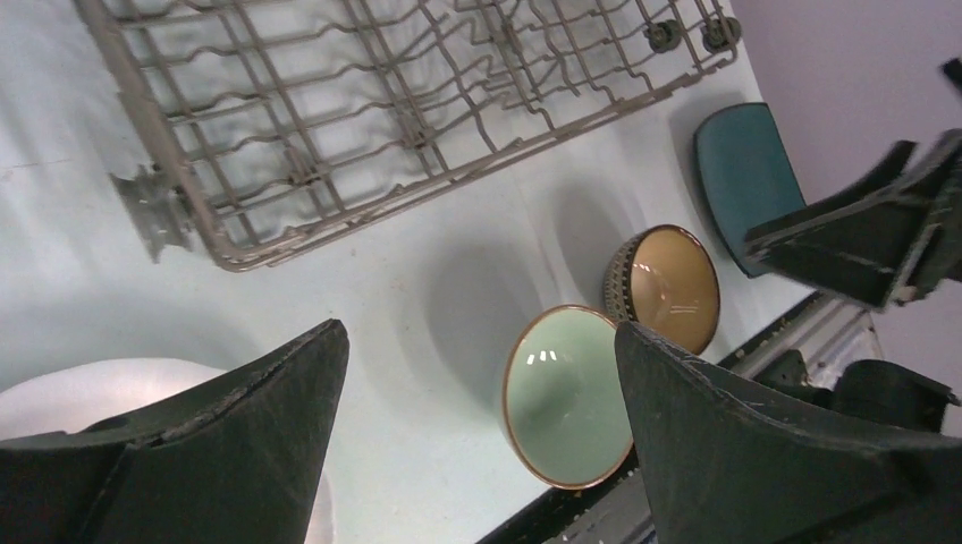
How far is it from the fingertips to the pale green bowl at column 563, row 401? In centimetres, please.
24.2 cm
